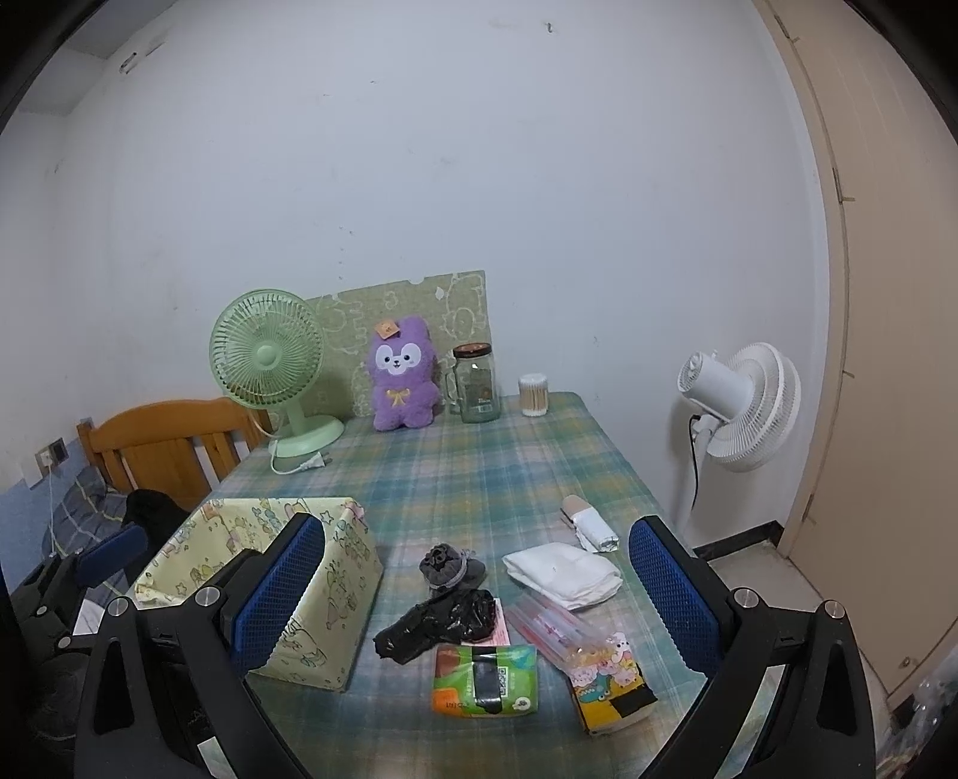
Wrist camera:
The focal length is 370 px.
Shifting my gaze from the rolled grey sock near (446,567) to the white roll in this shot, do my eyes move right or left?
=> right
If this picture were projected onto a screen, which side would the green desk fan near (266,372) be on for the audience in front: right or left?
=> left
A rangefinder aimed at the white roll accidentally measured the purple plush rabbit instead. Is the resulting reading for the white roll too high or too low?
=> too high
Would the cartoon tissue pack near (610,684) need a longer hook than the white roll to pull it in to the camera?
=> no
If the green desk fan near (266,372) were pushed straight toward the cartoon tissue pack near (610,684), which way would it move from the camera's view, left or right?
=> right
